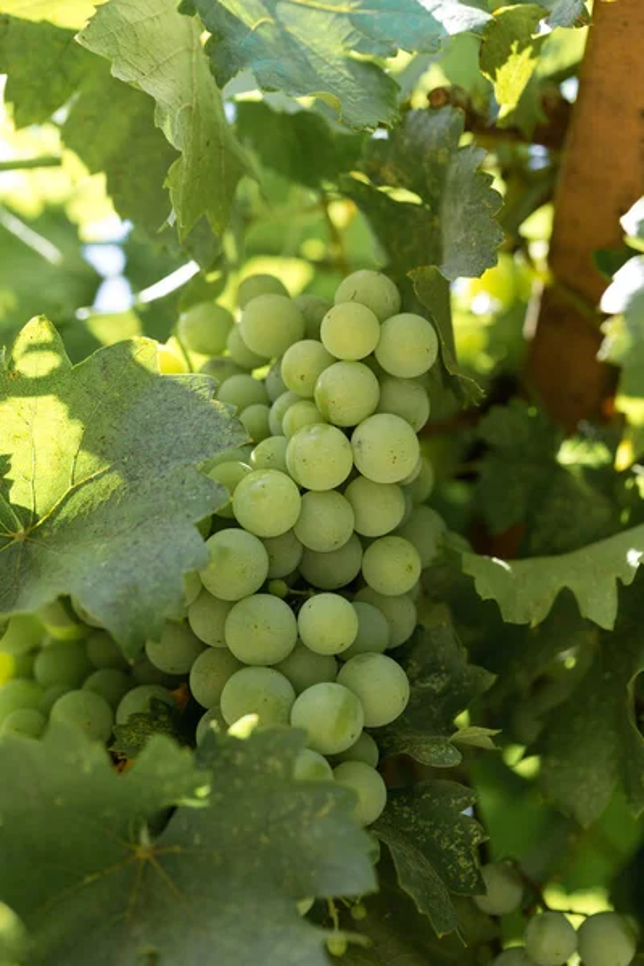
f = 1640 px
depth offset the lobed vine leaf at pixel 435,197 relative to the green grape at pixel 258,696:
6.5 centimeters.
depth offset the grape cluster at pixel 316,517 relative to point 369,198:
-6.2 centimeters.
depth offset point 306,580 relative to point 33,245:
-17.1 centimeters.
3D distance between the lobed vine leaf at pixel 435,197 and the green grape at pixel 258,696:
13.9 centimeters.
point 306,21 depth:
39.0 centimeters.
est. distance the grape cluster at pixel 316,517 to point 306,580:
1.8 centimeters.
